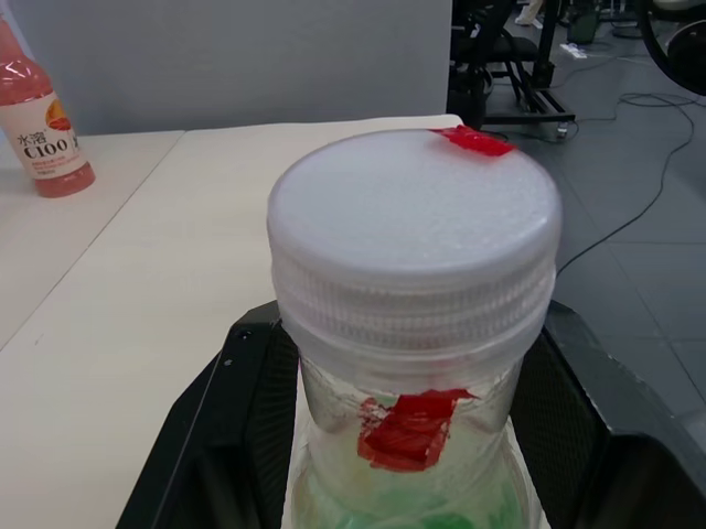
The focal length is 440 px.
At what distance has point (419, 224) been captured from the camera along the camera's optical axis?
0.056 metres

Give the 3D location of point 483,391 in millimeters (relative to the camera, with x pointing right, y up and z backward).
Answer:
(19, -19, -63)

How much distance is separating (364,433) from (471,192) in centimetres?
4.0

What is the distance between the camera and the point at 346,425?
68mm

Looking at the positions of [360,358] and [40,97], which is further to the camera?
[40,97]

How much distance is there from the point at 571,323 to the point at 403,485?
40 millimetres

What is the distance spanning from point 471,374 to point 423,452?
1.7 cm

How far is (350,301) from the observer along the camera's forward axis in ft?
0.176

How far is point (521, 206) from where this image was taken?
57mm

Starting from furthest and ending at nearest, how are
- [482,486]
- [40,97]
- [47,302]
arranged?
[40,97], [47,302], [482,486]

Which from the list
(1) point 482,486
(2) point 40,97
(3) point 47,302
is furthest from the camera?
(2) point 40,97

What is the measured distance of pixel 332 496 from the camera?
0.275 ft

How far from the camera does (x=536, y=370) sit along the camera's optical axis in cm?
7.0

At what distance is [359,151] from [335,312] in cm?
2.8

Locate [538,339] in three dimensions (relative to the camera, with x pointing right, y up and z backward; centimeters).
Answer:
(3.0, -1.2, -7.0)

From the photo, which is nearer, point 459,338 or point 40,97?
point 459,338

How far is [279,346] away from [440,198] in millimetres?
36

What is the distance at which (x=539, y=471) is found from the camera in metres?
0.068

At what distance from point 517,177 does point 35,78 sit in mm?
551

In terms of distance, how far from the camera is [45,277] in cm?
37.2

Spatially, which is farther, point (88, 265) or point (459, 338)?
point (88, 265)

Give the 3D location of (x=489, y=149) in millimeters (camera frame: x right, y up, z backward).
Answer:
(21, 18, -67)

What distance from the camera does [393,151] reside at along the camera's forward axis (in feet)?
0.225
